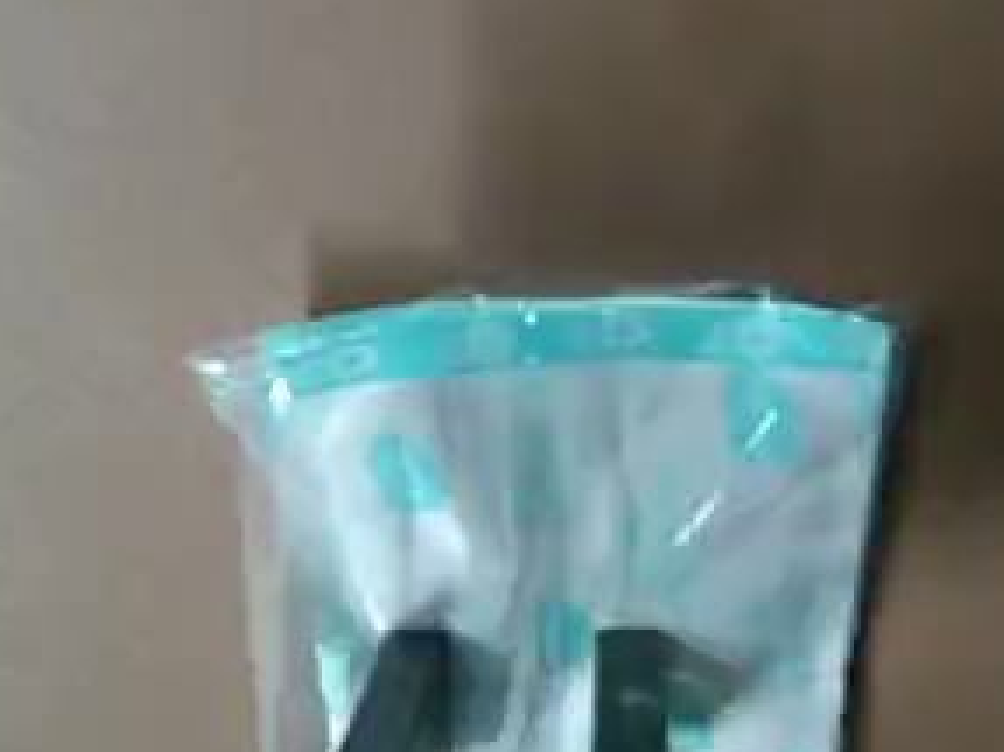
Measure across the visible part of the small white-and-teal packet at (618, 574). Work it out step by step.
Actual size ≈ 7.2 cm
Opposite edges: (254, 640), (870, 529)
Apparent size = √((870 - 254)² + (640 - 529)²) = 626 px
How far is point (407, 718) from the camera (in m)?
0.13
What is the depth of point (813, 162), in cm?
13.2
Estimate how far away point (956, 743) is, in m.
0.17
